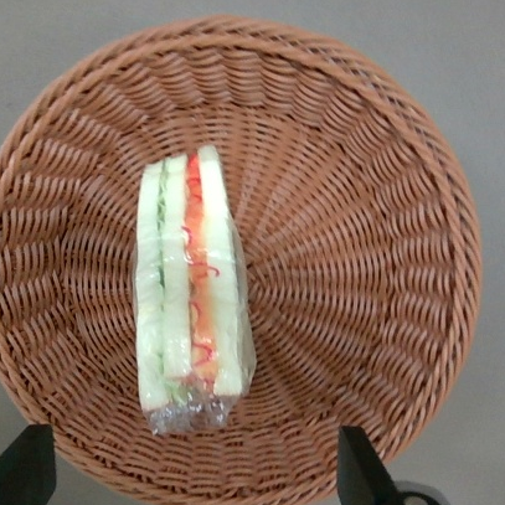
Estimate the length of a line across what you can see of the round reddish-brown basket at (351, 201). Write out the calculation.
Actual size ≈ 28.9 cm
Edges: (10, 395), (440, 137)
Size in the image = √((440 - 10)² + (395 - 137)²) = 501 px
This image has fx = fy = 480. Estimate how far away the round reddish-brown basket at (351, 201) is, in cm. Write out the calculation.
Depth = focal length · actual size / size in the image = 480 · 28.9 / 501 = 27.7 cm
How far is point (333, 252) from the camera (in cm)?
30.6
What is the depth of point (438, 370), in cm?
27.6
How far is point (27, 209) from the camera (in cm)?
28.6
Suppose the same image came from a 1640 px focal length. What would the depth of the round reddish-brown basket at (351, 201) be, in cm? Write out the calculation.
Depth = focal length · actual size / size in the image = 1640 · 28.9 / 501 = 94.6 cm
